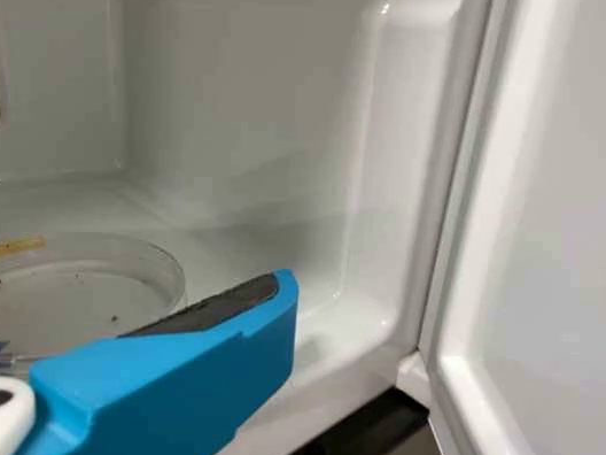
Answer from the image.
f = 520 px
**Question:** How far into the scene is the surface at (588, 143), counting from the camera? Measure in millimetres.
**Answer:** 135 mm

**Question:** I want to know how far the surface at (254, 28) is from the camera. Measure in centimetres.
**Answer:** 24.0 cm

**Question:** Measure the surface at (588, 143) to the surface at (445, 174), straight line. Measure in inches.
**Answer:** 2.3 in

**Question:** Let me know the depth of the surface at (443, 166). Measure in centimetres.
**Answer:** 18.9 cm

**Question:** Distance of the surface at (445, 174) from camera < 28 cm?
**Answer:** yes

